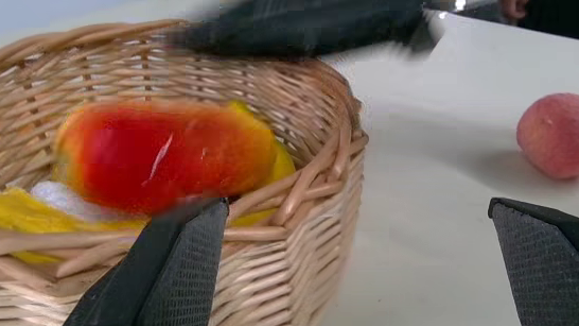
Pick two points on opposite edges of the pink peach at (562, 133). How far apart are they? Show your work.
Physical size ≈ 6.5 cm
Edges: (562, 92), (562, 179)
Apparent size = 179 - 92 = 87 px
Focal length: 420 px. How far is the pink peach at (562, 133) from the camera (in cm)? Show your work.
Depth = focal length * physical size / apparent size = 420 * 6.5 / 87 = 31.4 cm
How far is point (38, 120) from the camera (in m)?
0.235
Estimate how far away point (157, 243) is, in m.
0.073
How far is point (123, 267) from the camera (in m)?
0.068
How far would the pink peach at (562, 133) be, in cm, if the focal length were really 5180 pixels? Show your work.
Depth = focal length * physical size / apparent size = 5180 * 6.5 / 87 = 387.0 cm
